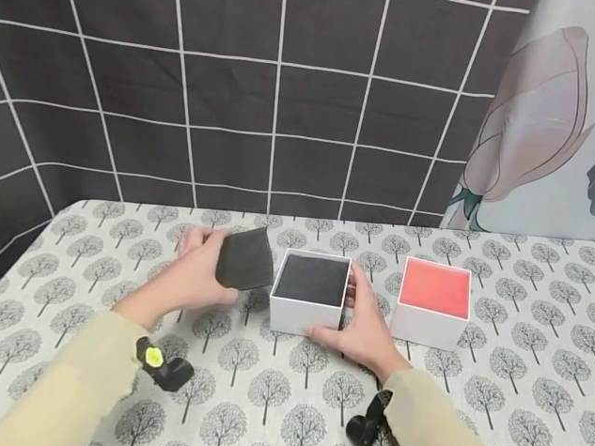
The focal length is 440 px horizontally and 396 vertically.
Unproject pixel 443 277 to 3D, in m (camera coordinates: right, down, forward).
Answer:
(0.195, 0.081, 0.582)

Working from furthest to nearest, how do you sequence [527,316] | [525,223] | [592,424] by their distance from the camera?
[525,223]
[527,316]
[592,424]

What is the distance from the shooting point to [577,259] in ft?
2.37

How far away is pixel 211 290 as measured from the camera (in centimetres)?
50.7

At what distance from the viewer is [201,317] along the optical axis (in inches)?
24.92

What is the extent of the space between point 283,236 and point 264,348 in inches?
8.61

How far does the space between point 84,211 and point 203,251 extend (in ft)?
1.10

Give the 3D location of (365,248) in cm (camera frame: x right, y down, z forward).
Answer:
(11.3, 4.7, 73.8)

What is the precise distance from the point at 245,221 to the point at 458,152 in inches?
14.60

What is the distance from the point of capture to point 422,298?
56.2 centimetres

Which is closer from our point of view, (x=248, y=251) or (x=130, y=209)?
(x=248, y=251)

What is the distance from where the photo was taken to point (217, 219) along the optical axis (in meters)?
0.77

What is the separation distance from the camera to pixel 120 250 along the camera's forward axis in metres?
0.71

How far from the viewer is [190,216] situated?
773 mm

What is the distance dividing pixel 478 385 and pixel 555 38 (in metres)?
0.51

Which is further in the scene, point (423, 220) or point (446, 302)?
point (423, 220)

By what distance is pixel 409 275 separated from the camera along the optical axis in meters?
0.58

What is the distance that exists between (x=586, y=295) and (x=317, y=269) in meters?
0.43

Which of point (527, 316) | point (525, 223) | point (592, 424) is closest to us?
point (592, 424)

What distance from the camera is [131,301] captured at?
468 mm

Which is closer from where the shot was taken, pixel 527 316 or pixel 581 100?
pixel 581 100

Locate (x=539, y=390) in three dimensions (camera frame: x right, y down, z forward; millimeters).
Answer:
(308, 237, 556)

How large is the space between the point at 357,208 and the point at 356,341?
27.9cm
